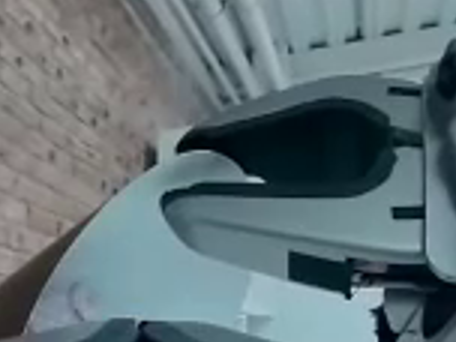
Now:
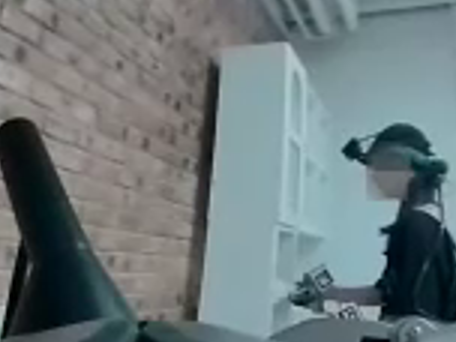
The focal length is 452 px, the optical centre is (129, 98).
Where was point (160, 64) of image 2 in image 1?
[95, 151]
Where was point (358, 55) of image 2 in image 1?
hidden
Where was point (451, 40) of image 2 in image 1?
hidden
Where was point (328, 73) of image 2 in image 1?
hidden
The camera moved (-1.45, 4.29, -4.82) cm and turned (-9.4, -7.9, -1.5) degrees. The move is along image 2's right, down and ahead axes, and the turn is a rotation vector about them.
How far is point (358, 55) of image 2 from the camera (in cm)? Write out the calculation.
In image 1: hidden, so can't triangulate
Depth: about 264.2 cm
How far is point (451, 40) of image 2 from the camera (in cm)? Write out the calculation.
In image 1: hidden, so can't triangulate
Depth: about 239.0 cm
